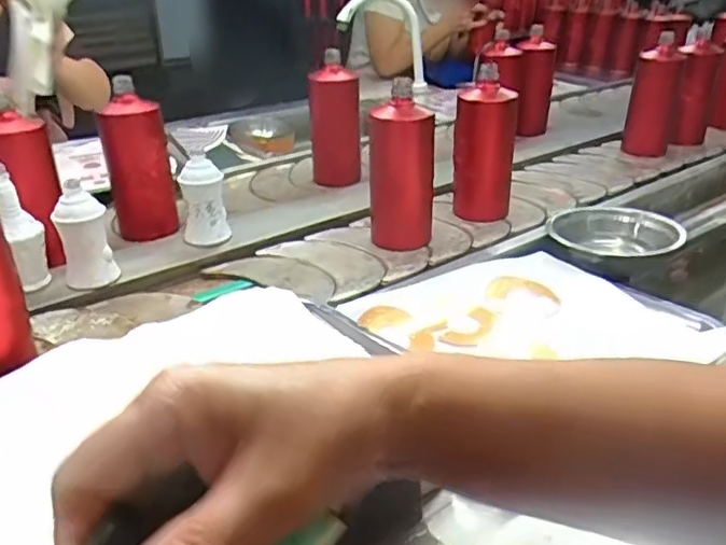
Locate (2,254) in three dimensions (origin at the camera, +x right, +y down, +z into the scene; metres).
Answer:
(-0.307, -0.015, 0.554)

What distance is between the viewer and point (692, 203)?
1064mm

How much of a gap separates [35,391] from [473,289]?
0.47m

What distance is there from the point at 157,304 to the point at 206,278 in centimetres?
8.7

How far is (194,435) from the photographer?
0.20 m

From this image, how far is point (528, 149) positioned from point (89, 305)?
40.00 inches

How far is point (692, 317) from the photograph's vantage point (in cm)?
68.2

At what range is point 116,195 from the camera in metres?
0.90

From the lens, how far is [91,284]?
2.501 ft

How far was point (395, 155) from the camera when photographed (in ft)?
2.73

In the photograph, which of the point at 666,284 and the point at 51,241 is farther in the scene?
the point at 666,284

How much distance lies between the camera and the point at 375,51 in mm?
2229

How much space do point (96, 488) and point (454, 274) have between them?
0.61 m

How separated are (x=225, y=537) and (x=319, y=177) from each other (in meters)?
1.16

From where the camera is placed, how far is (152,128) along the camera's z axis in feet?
2.85

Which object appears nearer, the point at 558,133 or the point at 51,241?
the point at 51,241

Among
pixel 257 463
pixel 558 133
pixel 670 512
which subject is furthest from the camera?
pixel 558 133

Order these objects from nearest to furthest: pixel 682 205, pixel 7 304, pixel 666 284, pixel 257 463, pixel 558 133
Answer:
1. pixel 257 463
2. pixel 7 304
3. pixel 666 284
4. pixel 682 205
5. pixel 558 133

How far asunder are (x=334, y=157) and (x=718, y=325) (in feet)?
2.40

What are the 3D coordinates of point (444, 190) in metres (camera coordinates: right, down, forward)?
(0.128, -0.130, 1.027)

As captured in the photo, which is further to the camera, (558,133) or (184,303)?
(558,133)

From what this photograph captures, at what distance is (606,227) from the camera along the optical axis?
890 millimetres

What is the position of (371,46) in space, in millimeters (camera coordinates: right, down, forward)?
(28, -779, 2246)
